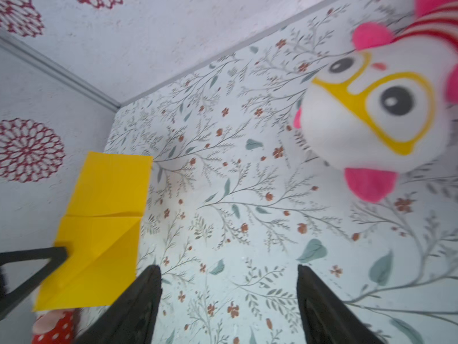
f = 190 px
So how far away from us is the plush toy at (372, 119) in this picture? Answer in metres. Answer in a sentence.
In this image, the depth of the plush toy at (372, 119) is roughly 0.146 metres.
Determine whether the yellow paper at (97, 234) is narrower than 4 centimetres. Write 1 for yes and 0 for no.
0
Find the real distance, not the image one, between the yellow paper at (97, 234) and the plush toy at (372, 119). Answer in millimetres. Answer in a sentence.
The straight-line distance between the yellow paper at (97, 234) and the plush toy at (372, 119) is 320 millimetres.
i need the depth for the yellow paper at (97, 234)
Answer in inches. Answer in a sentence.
The yellow paper at (97, 234) appears at a camera distance of 9.8 inches.
